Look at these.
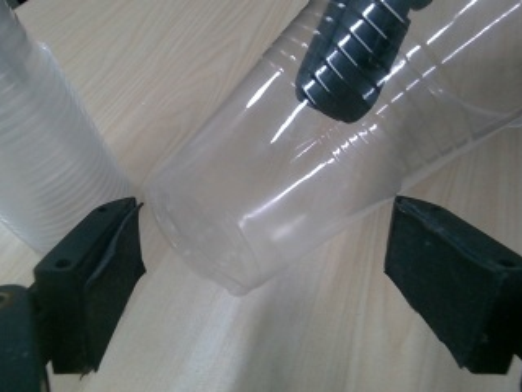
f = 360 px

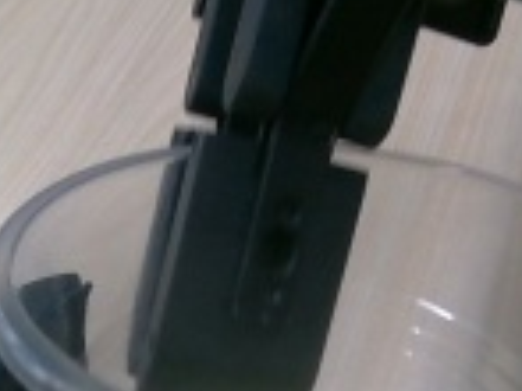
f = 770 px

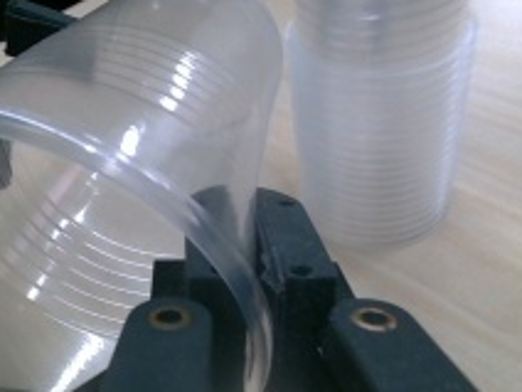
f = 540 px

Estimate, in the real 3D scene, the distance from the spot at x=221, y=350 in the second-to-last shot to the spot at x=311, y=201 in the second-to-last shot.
2.4 cm
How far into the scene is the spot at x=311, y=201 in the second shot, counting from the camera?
9.7 cm
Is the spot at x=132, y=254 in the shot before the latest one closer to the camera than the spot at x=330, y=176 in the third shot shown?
yes
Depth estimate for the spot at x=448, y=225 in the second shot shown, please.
12.5 cm
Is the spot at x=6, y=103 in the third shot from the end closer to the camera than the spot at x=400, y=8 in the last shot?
yes
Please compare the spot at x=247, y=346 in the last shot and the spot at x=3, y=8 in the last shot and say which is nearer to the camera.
the spot at x=247, y=346 in the last shot
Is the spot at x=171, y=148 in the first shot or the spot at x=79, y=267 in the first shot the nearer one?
the spot at x=79, y=267 in the first shot
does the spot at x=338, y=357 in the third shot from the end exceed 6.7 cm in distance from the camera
yes
